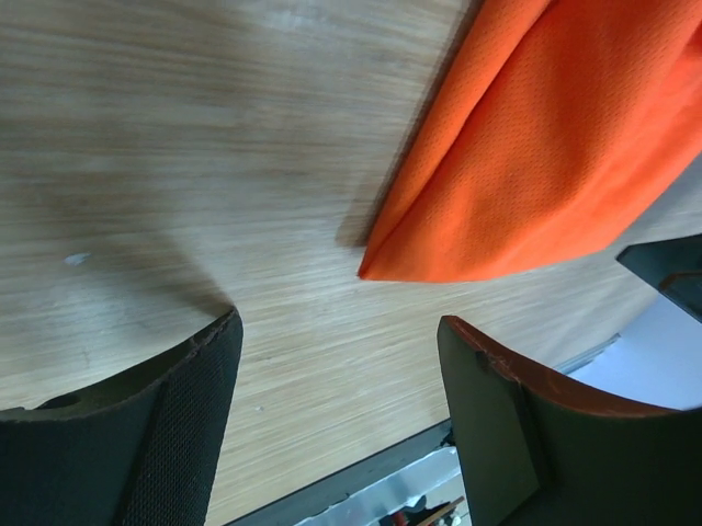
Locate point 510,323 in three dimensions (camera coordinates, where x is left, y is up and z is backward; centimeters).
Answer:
(-12.4, -4.6, -33.5)

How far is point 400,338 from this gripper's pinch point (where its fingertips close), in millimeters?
99

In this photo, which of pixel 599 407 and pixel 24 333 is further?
pixel 24 333

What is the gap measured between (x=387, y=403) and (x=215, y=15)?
0.959 ft

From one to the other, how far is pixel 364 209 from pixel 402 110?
0.116 feet

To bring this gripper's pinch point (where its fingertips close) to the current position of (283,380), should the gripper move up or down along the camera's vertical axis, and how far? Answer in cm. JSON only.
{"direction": "down", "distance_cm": 3.7}

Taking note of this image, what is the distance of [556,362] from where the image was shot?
596mm

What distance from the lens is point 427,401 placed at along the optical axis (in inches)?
15.00

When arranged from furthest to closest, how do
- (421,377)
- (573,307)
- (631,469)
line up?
(573,307)
(421,377)
(631,469)

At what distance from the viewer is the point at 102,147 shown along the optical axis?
8.5 cm

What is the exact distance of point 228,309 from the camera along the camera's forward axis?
144mm

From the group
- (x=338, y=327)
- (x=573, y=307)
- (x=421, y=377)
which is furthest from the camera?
(x=573, y=307)

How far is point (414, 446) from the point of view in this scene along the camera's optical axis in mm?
489

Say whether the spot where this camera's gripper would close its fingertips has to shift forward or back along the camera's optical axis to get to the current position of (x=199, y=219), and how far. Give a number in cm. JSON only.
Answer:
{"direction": "back", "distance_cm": 3.9}

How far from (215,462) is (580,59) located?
5.75 inches

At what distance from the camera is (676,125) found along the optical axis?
0.582 ft

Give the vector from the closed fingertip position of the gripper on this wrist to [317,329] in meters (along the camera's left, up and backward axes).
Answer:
(0.011, -0.009, -0.035)

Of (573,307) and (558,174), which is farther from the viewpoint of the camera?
(573,307)

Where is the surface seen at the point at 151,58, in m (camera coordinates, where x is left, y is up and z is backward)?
(0.037, 0.038, -0.078)

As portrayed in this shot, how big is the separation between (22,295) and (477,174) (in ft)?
0.41

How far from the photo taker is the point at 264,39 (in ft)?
0.28

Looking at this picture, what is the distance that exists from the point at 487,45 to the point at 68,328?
13.2 centimetres

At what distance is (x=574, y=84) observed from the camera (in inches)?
4.53

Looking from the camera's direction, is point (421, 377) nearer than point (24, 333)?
No

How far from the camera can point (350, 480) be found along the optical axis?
447mm

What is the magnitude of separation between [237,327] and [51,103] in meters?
0.08

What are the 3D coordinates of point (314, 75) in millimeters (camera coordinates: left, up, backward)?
(9, 43, -98)
